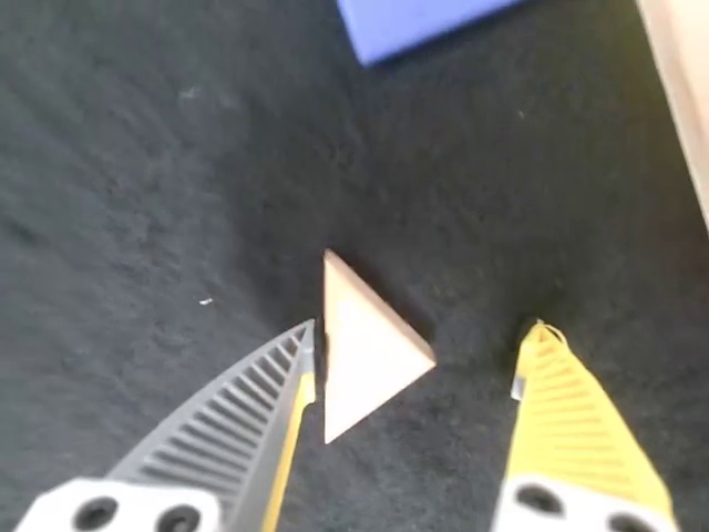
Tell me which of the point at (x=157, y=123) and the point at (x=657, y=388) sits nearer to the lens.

point at (x=157, y=123)

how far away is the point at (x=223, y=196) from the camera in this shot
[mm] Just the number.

106

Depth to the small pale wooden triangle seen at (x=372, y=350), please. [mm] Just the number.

111

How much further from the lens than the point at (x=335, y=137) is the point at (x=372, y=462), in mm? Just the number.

33

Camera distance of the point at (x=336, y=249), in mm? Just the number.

110

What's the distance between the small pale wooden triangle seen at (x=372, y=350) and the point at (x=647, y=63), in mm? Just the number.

78

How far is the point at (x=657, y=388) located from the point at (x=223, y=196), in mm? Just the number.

112

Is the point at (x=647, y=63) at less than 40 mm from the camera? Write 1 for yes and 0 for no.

0

